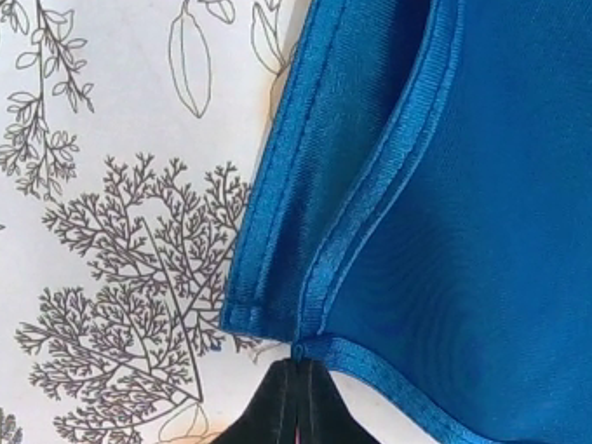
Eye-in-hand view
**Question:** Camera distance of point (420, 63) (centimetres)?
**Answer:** 14.0

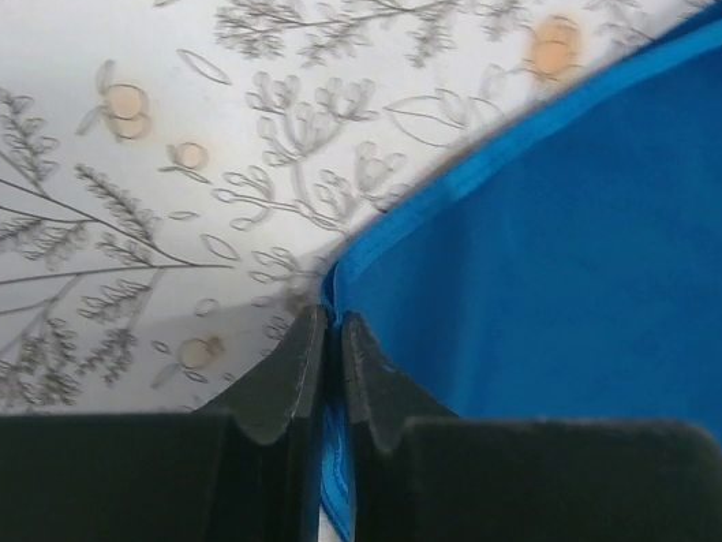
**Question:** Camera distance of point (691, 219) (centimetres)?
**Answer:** 20.0

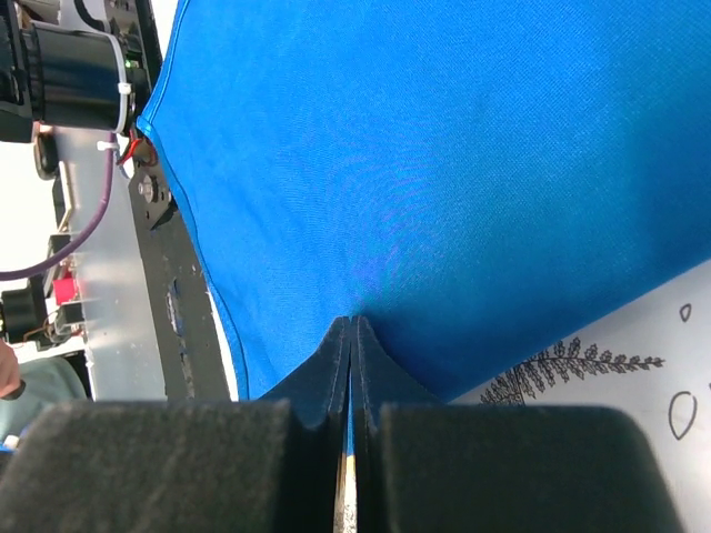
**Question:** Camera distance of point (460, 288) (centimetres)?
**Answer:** 11.8

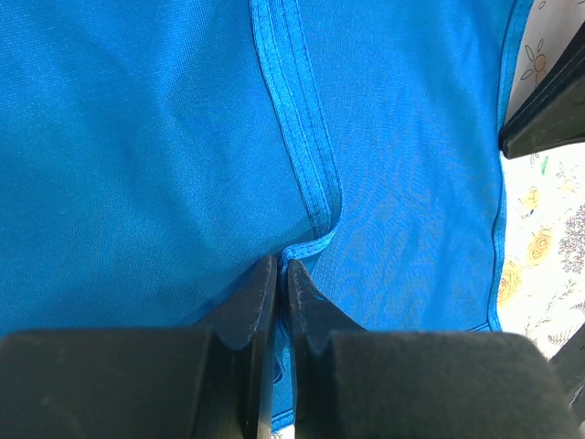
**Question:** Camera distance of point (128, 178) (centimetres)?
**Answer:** 12.0

